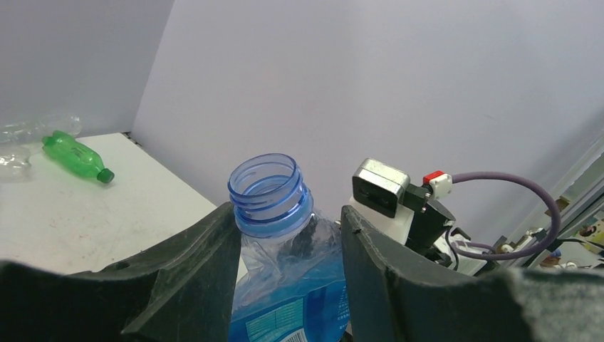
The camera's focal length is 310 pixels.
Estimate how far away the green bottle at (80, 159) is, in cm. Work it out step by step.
True size ≈ 17.0 cm
Edge pixels: (46, 137), (111, 180)
Size in the image = √((111 - 46)² + (180 - 137)²) = 78 px
Distance from the camera = focal length · true size / size in the image = 310 · 17.0 / 78 = 67.6 cm
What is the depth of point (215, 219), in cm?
11.6
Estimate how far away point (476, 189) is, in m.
0.726
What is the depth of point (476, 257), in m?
0.477
